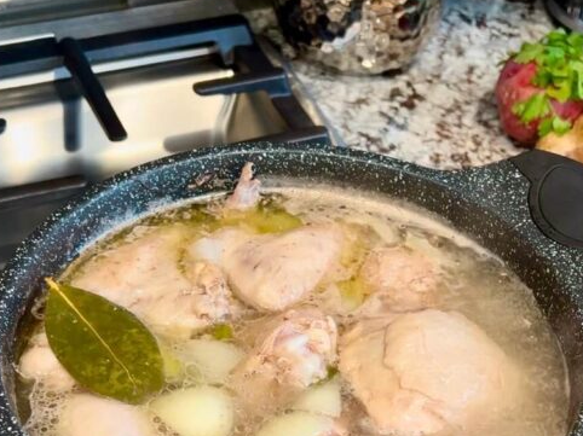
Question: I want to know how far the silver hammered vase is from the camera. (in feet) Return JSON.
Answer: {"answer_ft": 4.0}

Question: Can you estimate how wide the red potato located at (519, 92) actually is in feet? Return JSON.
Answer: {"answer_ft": 0.2}

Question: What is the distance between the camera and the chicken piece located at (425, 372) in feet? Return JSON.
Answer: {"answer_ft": 3.1}

